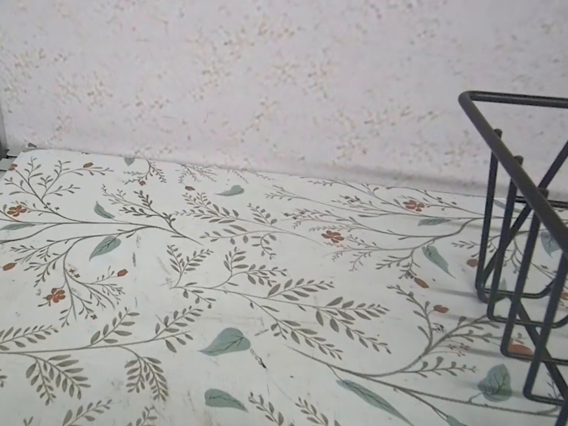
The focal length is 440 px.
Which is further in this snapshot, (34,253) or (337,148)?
(337,148)

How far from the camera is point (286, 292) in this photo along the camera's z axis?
319 mm

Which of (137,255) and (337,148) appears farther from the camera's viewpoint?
(337,148)

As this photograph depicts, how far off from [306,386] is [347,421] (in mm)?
26

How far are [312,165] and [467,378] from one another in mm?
247

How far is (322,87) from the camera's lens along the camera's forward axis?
17.90 inches

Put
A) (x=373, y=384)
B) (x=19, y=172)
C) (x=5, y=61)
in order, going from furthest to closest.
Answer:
(x=5, y=61) → (x=19, y=172) → (x=373, y=384)

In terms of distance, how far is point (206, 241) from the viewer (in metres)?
0.34

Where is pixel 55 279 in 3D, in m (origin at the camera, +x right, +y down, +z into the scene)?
(-0.156, 0.042, 0.274)

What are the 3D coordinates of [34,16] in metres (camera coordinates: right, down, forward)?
(-0.232, -0.181, 0.383)

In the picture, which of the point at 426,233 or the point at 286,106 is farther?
the point at 286,106

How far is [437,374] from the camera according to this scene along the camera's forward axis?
0.29 metres

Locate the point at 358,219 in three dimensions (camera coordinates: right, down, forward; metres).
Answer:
(0.055, 0.007, 0.411)

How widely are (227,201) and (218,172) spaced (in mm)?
48

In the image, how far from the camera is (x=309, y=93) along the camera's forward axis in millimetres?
455

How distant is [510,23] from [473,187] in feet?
0.41

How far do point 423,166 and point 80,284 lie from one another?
35.6 cm

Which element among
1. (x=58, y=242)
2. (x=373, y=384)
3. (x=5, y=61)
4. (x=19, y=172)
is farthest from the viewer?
(x=5, y=61)

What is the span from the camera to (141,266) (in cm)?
30.5

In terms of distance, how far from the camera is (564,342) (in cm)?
34.1

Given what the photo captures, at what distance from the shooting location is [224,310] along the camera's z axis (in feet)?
0.96

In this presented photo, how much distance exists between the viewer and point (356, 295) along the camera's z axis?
1.091ft

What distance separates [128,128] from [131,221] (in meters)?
0.14
